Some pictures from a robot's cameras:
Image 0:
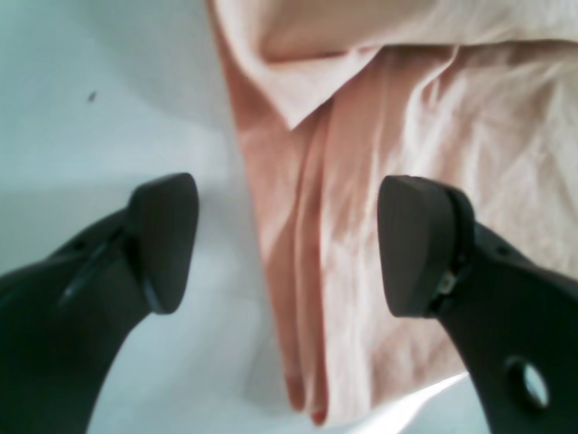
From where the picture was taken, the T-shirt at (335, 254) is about 12 cm away.
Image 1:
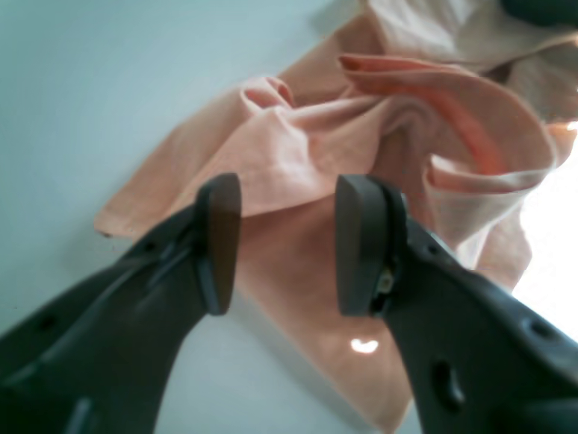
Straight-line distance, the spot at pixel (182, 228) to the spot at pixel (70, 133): 18 cm.
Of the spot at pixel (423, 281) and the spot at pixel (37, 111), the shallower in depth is the spot at pixel (423, 281).
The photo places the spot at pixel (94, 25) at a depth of 23 cm.
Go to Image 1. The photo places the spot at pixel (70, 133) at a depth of 22 cm.
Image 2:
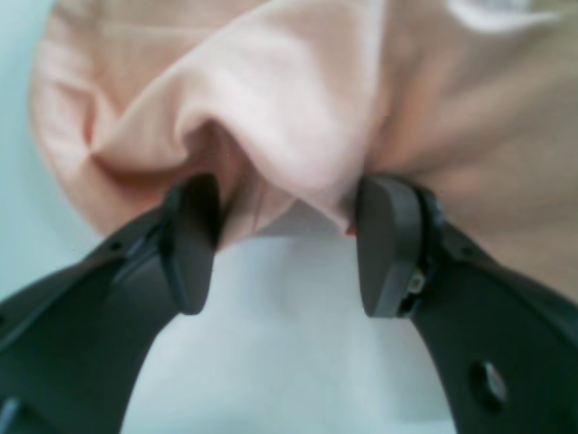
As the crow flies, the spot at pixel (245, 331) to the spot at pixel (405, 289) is 6 cm.
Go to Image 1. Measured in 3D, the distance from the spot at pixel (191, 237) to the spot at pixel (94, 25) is 23 cm.
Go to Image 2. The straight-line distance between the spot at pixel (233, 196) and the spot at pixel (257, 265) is 3 cm.
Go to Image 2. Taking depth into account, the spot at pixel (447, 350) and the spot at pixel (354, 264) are 5 cm apart.
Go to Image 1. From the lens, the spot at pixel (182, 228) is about 9 cm away.
